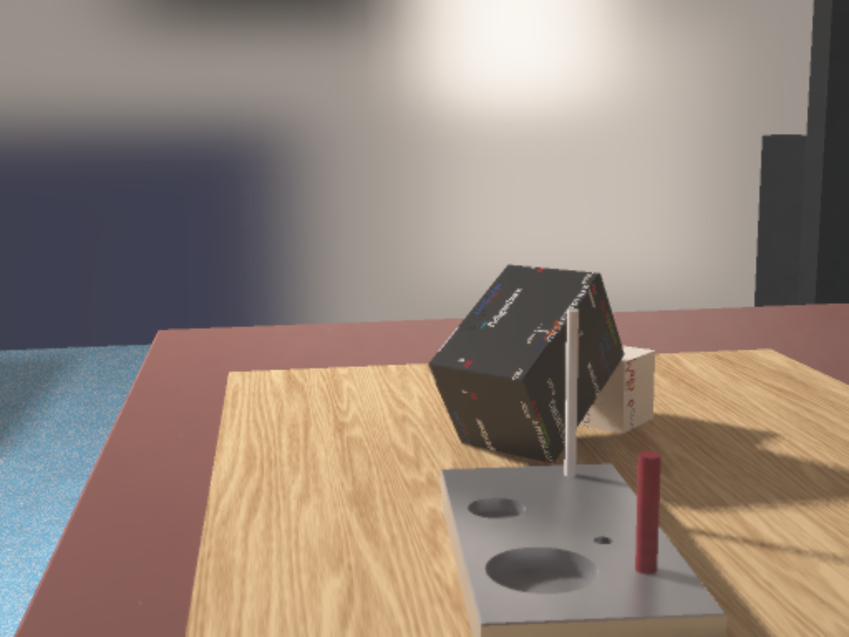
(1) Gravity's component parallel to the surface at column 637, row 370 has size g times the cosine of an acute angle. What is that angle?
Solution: roughly 0°
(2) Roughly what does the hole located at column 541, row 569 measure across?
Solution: roughly 3.3 cm
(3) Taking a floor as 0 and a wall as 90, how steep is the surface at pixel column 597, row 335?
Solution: roughly 90°
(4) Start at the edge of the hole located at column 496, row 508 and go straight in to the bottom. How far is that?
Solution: roughly 0.5 cm
